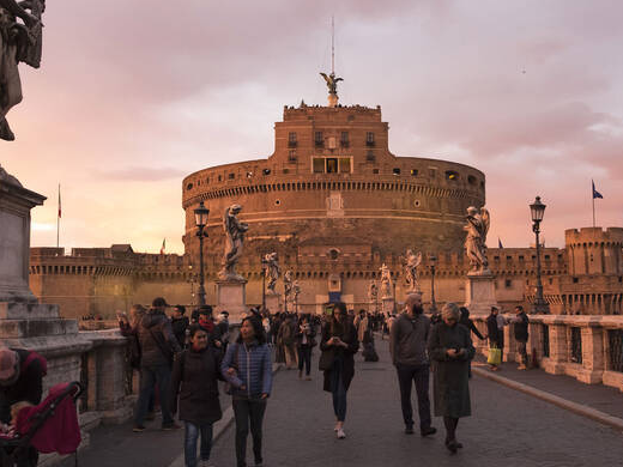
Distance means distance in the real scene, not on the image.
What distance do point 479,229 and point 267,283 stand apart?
184 feet

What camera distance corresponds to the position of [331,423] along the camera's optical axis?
10.5 meters

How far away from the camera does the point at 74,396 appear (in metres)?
6.21

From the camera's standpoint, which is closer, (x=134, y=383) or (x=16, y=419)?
(x=16, y=419)

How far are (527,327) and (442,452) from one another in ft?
34.2

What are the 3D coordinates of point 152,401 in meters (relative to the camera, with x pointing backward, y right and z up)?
(-10.39, -2.12, -2.26)

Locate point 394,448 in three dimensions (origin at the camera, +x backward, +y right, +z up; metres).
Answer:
(-8.54, 0.93, -2.40)

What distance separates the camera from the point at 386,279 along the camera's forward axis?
62.9 m

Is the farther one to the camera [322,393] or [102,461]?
[322,393]

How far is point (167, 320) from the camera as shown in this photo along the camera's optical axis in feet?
33.9

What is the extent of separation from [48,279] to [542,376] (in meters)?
72.4

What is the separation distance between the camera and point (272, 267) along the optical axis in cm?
4797

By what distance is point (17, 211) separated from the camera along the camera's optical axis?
23.3 feet

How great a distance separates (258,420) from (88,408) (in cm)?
319

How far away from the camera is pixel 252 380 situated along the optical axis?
298 inches

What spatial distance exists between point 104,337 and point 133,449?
2.04m

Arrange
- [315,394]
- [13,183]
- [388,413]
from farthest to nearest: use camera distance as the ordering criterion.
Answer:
[315,394] > [388,413] > [13,183]

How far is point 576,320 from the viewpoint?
14.9 m

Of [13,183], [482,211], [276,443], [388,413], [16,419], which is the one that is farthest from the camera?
[482,211]

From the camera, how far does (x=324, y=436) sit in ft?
30.9

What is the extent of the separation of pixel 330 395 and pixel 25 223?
25.6 ft

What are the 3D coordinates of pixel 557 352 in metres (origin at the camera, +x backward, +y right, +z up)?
(-16.22, 5.28, -2.56)

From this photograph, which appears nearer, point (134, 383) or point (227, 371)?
point (227, 371)
